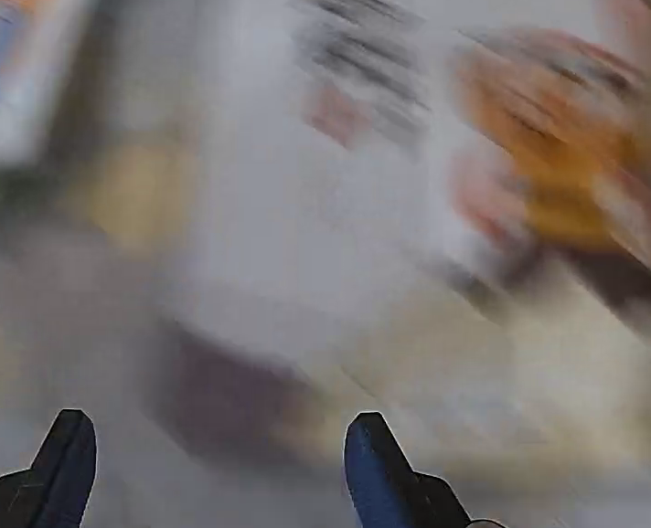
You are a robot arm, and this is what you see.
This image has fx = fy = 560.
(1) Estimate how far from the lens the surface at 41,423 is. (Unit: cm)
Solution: Somewhere near 15.3 cm.
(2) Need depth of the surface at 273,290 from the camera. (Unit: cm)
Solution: Estimated at 15.1 cm.
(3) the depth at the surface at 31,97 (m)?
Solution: It's 0.162 m away.
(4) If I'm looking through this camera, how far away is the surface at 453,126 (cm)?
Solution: It's 16.1 cm away.
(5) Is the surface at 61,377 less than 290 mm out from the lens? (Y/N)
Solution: Y
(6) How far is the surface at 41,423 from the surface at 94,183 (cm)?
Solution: It's about 8.2 cm.
